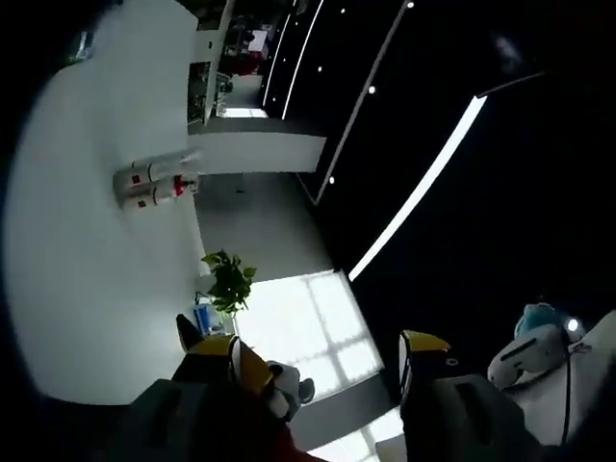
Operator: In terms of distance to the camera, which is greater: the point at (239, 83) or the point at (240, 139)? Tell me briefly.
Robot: The point at (239, 83), I'd say.
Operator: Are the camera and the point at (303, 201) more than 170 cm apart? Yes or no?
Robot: yes
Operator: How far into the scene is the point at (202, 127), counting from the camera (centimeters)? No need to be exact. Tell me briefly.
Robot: Roughly 214 cm.
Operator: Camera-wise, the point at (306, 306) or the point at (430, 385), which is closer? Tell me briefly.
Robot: Closer: the point at (430, 385)
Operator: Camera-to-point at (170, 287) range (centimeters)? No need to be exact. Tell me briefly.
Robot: 52 cm or so.
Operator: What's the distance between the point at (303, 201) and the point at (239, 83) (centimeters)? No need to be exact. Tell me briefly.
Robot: Best guess: 421 cm.
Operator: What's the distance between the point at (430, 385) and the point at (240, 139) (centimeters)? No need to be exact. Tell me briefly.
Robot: 294 cm or so.
